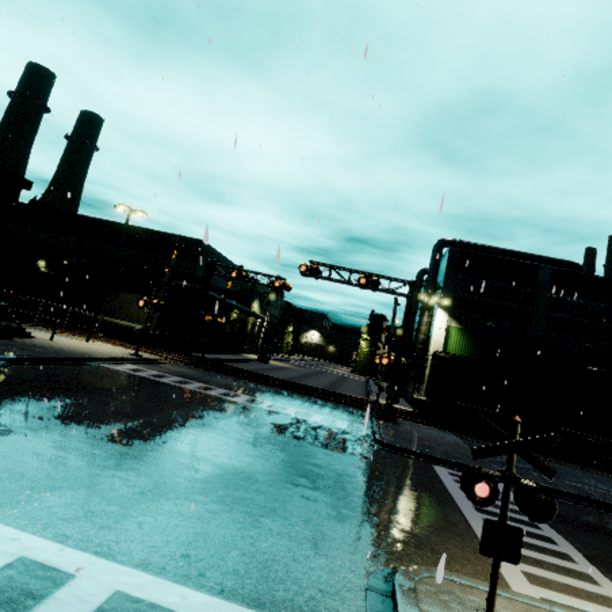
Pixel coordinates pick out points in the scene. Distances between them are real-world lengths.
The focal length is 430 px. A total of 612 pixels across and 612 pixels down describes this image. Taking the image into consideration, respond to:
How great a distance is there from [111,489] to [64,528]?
179 cm

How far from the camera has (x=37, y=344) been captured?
24027mm

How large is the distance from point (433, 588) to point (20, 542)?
6211mm

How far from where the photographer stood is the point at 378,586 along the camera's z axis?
7425mm

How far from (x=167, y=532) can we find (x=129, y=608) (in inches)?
81.2

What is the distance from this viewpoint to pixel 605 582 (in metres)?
10.2

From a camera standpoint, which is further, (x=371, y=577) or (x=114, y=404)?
(x=114, y=404)

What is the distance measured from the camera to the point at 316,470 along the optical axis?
13.6m

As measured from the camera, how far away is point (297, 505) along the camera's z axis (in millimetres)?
10339

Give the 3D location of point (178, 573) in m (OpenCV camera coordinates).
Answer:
(-1.81, 3.78, 6.61)

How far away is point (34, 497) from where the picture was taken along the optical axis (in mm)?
7811

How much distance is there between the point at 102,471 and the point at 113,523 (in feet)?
7.57

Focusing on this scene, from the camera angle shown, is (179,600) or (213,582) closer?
(179,600)

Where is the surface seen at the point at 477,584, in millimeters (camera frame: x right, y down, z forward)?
(2942, 4728, 7839)

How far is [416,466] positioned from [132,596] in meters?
13.6

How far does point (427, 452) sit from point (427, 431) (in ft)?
26.0

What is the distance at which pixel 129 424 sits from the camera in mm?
13728

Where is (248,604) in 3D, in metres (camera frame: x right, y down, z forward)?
(-0.76, 4.00, 6.29)

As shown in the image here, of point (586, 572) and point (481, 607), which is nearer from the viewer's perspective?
point (481, 607)

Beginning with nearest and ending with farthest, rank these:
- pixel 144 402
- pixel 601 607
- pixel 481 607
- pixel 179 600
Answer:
pixel 179 600, pixel 481 607, pixel 601 607, pixel 144 402

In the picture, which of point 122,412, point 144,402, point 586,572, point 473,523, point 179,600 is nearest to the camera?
point 179,600

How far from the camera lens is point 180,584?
6.37m

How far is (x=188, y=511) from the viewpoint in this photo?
8715 millimetres
